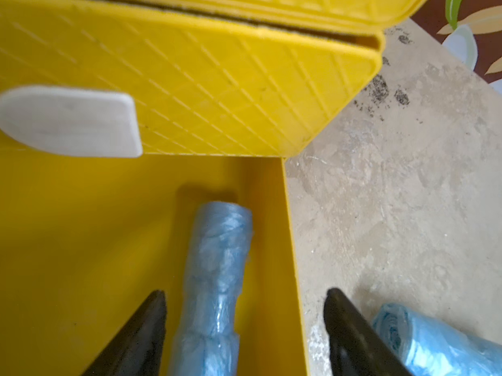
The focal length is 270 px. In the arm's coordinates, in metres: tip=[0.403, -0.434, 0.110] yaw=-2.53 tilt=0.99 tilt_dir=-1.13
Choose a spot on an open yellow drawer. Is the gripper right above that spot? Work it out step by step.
Open yellow drawer: pixel (31, 249)
Spot straight below the gripper: (223, 307)
Offset right in the picture ≈ -0.108 m
Offset up in the picture ≈ 0.028 m
Picture right, in the arm's axes = (cos(yaw), sin(yaw)) = (cos(-2.53), sin(-2.53)) = (-0.819, -0.574)
Picture up, in the arm's axes = (-sin(yaw), cos(yaw)) = (0.574, -0.819)
Move = offset right · picture right + offset up · picture up = -0.108 · (-0.819, -0.574) + 0.028 · (0.574, -0.819) = (0.105, 0.039) m
Target = tip + move = (0.403, -0.434) + (0.105, 0.039) = (0.508, -0.395) m
Length of the move = √(0.105² + 0.039²) = 0.112 m
Lined up (within 0.02 m)? 0.112 ≥ 0.02, so no
